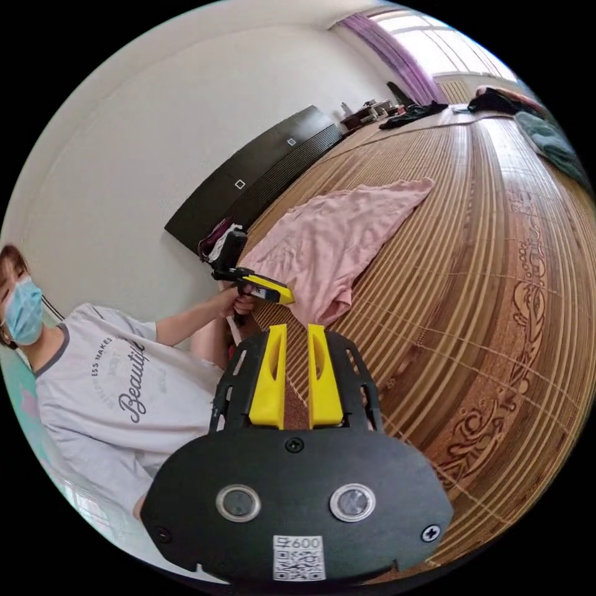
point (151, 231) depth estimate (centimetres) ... 118.3
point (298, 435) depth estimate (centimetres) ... 4.7
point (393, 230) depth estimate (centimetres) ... 27.8
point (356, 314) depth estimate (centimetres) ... 25.2
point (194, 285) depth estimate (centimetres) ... 155.2
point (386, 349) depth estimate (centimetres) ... 19.7
